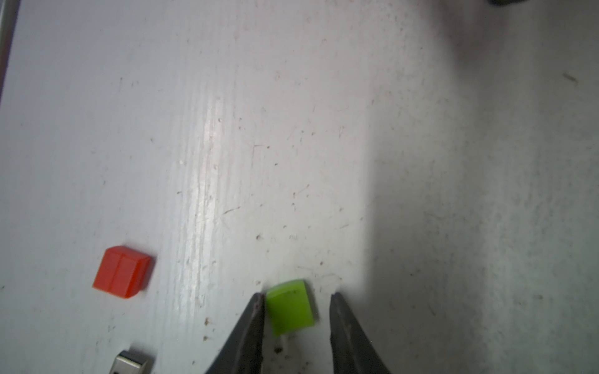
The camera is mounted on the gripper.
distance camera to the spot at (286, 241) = 10.1 centimetres
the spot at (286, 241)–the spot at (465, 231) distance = 8.8 centimetres
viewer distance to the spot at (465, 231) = 10.3 centimetres
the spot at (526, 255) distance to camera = 10.3 centimetres
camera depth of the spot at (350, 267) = 10.1 centimetres
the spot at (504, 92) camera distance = 10.9 centimetres
